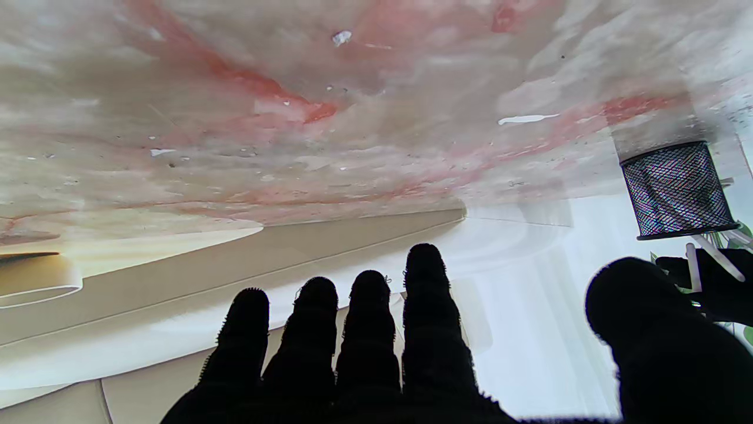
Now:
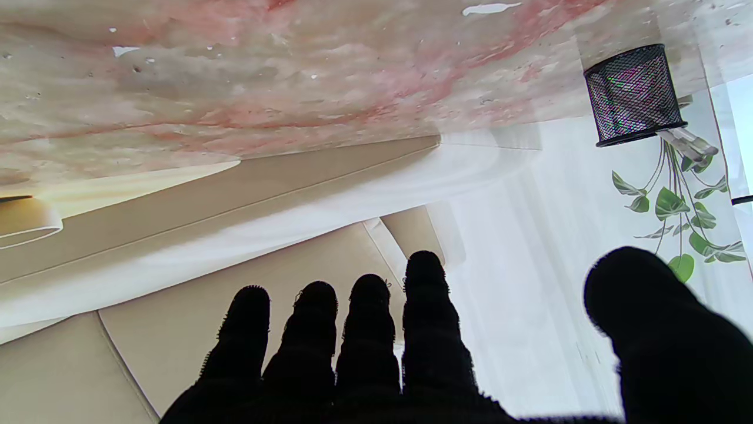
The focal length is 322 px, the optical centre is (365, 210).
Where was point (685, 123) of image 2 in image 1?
[737, 225]
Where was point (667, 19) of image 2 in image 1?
[712, 123]
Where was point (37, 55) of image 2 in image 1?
[78, 154]
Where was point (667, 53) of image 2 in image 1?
[710, 148]
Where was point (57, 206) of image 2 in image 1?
[80, 264]
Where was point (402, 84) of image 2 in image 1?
[431, 173]
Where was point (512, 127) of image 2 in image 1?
[541, 202]
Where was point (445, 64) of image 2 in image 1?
[477, 158]
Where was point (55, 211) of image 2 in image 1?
[78, 270]
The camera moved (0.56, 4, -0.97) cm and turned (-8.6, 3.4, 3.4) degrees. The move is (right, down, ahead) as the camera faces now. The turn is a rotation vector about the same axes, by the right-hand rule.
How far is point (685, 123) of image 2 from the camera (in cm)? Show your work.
In image 1: (737, 225)
Lens distortion: too large to triangulate
Estimated depth: about 35.9 cm
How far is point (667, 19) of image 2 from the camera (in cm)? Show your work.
In image 1: (712, 123)
Lens distortion: too large to triangulate
Estimated depth: about 29.8 cm
